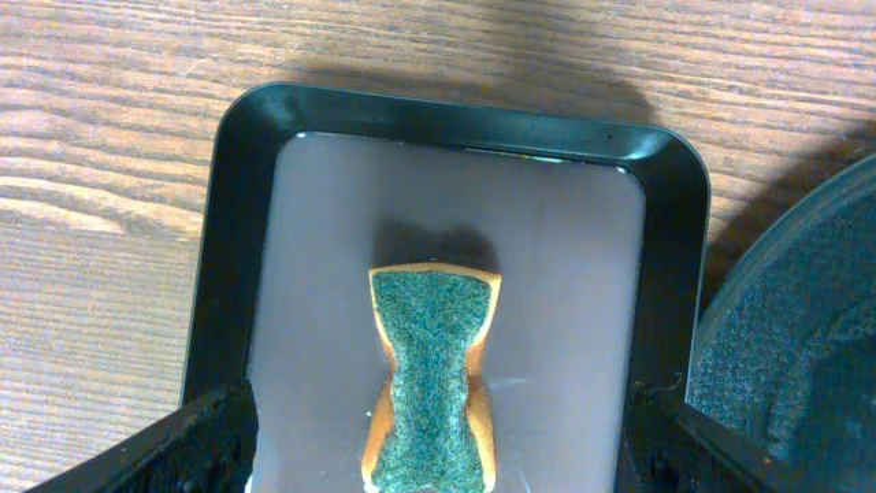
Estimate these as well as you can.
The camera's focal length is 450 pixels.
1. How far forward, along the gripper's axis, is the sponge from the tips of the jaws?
1.8 inches
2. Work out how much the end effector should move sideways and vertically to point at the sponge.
0.1 inches to the left, then 2.8 inches down
